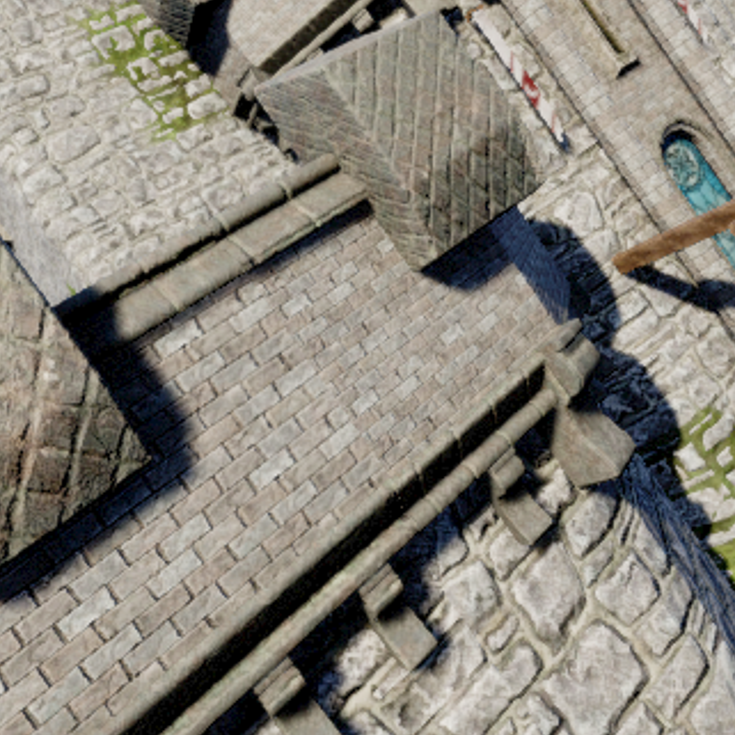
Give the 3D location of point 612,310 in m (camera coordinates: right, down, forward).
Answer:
(4.42, -1.07, 12.98)

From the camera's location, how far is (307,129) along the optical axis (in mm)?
6324

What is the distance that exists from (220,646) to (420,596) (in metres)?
1.84

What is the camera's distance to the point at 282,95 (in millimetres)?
6319

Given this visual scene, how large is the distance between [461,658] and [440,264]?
3.37 metres

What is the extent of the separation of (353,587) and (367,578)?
129mm

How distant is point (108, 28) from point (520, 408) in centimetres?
1195

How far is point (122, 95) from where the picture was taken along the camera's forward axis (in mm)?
13786

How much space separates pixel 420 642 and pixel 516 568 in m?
1.18

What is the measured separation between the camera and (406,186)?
5729 mm

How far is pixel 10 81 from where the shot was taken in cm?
1310

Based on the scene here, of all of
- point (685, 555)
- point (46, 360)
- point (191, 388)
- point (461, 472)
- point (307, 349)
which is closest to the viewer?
point (46, 360)

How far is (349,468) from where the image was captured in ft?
19.1

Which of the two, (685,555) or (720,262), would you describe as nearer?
(685,555)

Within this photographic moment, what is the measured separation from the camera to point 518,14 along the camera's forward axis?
42.1 feet

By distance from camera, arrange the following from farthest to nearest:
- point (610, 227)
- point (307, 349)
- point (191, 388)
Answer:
point (610, 227), point (307, 349), point (191, 388)

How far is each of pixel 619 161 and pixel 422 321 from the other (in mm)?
8658

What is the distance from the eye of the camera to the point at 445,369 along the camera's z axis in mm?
6308

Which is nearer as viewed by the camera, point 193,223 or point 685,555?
point 685,555

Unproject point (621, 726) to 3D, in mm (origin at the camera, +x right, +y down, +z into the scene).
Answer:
(2304, 3198, 6849)

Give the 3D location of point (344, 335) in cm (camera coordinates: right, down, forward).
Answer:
(-18, -29, 601)

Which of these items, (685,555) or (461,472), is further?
(685,555)

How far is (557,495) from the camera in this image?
7.02 m
